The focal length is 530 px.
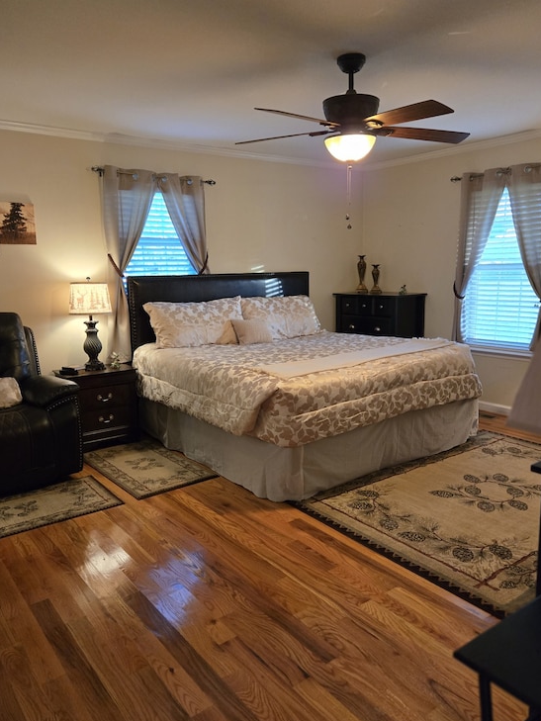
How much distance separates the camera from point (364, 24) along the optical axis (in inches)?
97.1

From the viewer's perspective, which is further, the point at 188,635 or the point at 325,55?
the point at 325,55

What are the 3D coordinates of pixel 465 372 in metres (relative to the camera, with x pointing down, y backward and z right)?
(0.09, -4.00, 1.46)

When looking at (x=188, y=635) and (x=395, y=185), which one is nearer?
(x=188, y=635)

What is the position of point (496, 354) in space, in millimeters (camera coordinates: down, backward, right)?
(-58, -5143, 2178)

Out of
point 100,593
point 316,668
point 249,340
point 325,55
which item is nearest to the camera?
point 316,668

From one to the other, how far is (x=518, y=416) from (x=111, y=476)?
3.19m

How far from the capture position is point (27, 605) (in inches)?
90.4

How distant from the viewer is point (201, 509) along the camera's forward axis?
10.4 feet

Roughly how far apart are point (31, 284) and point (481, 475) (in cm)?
365

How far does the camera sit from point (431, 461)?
386cm

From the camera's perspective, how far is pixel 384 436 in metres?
3.64

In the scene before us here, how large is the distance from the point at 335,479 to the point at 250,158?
3.36 metres

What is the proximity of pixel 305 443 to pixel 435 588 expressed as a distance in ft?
3.44

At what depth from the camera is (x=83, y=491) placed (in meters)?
3.45

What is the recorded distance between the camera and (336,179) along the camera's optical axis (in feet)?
19.5

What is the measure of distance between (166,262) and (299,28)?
106 inches

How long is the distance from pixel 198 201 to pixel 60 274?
1406 mm

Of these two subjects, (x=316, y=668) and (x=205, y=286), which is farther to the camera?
(x=205, y=286)

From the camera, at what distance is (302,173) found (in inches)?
223

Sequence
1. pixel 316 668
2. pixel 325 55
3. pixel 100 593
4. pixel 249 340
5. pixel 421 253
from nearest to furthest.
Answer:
1. pixel 316 668
2. pixel 100 593
3. pixel 325 55
4. pixel 249 340
5. pixel 421 253

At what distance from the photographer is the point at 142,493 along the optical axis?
3402mm

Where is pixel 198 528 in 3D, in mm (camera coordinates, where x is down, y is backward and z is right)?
(930, -2952, -400)
